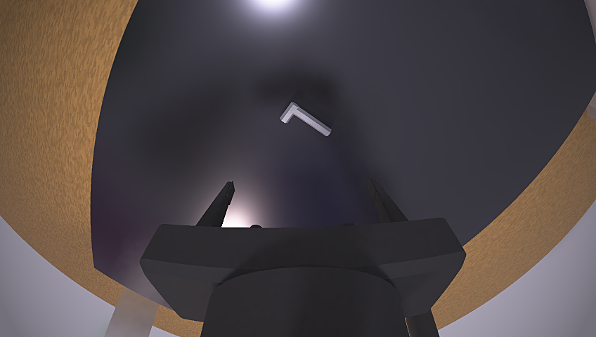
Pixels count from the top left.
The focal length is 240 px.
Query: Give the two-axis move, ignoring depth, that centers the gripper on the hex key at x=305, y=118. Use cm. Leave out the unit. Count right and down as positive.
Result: 0.4, -1.5
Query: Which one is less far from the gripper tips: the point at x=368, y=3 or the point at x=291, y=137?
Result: point at x=291, y=137
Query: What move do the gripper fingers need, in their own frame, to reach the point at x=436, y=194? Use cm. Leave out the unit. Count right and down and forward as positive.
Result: 16.4, 7.7, 8.6
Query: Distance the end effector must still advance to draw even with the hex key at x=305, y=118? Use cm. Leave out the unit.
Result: 7.5
